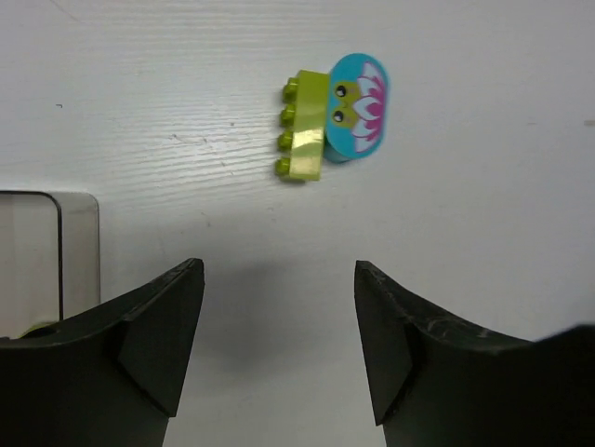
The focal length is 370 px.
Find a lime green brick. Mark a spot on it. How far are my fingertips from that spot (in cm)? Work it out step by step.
Where the fingertips would meet: pixel (277, 268), depth: about 14.9 cm
Lime green brick: pixel (304, 90), depth: about 21.2 cm
Forward = object depth - fingertip depth = 21.2 - 14.9 = 6.3 cm
Right of the fingertips: about 1.3 cm
Down from the fingertips: about -9.6 cm
Distance = sqrt(forward^2 + right^2 + down^2) = sqrt(6.3^2 + 1.3^2 + (-9.6)^2) = 11.6 cm
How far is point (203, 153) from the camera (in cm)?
23.5
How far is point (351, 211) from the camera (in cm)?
25.8
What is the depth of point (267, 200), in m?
0.246
